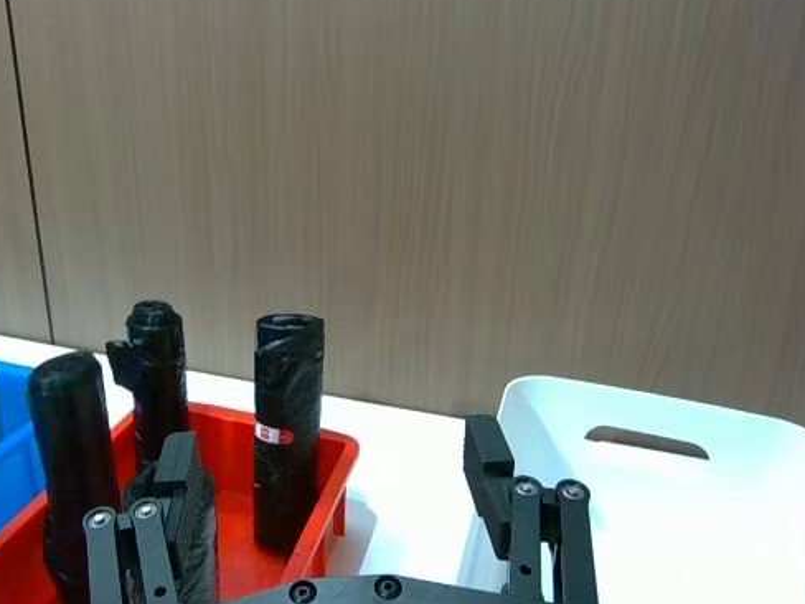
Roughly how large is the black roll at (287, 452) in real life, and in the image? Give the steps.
True size ≈ 16.4 cm
Edge pixels: (286, 552), (290, 314)
Size in pixels = √((290 − 286)² + (552 − 314)²) = 238 px
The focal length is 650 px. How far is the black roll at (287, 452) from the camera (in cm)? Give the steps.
Distance = focal length × true size / size in pixels = 650 × 16.4 / 238 = 44.8 cm
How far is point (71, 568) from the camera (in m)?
0.386
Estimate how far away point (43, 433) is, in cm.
36.3
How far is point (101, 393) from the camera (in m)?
0.376
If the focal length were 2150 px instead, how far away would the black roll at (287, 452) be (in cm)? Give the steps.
Distance = focal length × true size / size in pixels = 2150 × 16.4 / 238 = 148.2 cm
